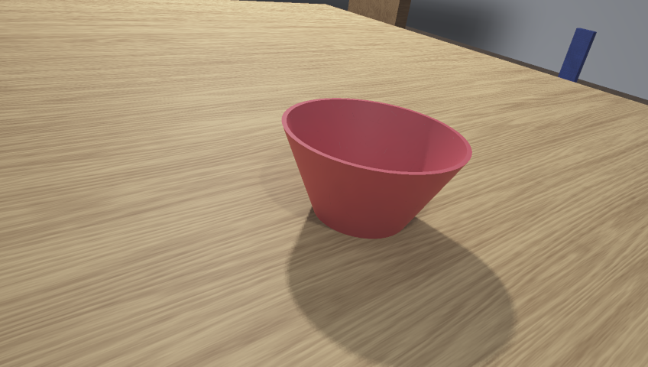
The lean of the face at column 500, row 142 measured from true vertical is 90°.
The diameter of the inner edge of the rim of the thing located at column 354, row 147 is 10.2 cm.
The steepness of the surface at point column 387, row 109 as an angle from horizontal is 65°.
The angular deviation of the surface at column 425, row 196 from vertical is 25°.
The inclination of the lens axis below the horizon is 28°.
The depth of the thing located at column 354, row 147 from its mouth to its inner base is 4.9 cm.
